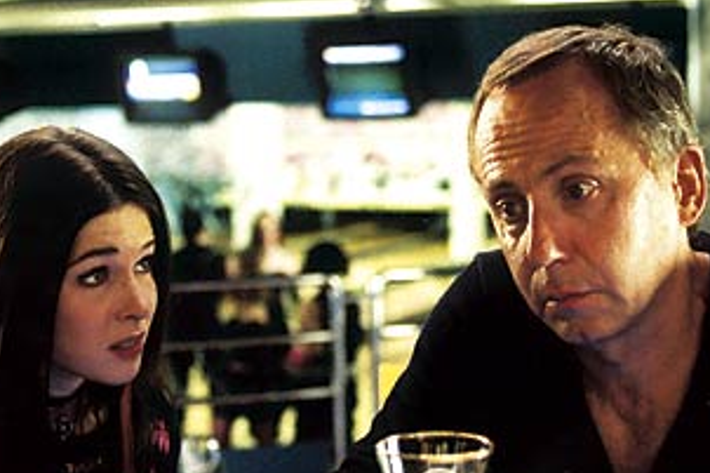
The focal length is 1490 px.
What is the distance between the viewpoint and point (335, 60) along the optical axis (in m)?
8.06

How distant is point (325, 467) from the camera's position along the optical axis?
584cm

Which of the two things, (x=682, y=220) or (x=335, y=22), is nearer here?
(x=682, y=220)

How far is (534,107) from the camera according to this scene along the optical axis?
73.1 inches

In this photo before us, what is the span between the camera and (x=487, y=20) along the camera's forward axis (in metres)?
9.28

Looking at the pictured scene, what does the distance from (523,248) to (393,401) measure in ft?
1.19

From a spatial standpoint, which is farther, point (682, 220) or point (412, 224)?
point (412, 224)

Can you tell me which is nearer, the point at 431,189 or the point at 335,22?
the point at 335,22

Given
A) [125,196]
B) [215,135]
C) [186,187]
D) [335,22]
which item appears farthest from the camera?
[215,135]

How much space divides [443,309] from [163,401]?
0.52 metres

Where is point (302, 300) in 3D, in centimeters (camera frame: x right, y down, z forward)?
(-30, 36, 847)

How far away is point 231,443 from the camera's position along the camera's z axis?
824cm

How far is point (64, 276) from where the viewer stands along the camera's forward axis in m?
2.08

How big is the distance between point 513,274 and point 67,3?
697 centimetres

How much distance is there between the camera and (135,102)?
9.25 meters

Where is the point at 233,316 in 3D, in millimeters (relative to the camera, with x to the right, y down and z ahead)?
(-672, 444, 8257)

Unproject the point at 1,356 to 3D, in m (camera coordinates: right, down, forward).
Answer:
(-0.50, 0.17, 2.08)

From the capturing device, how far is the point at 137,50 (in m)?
9.10

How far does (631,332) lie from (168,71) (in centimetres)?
749

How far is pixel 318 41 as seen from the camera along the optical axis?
800cm

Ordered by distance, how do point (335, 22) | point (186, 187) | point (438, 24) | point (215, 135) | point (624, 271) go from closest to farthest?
1. point (624, 271)
2. point (335, 22)
3. point (438, 24)
4. point (186, 187)
5. point (215, 135)

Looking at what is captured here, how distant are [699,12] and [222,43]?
4282 mm

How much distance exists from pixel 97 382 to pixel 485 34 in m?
7.38
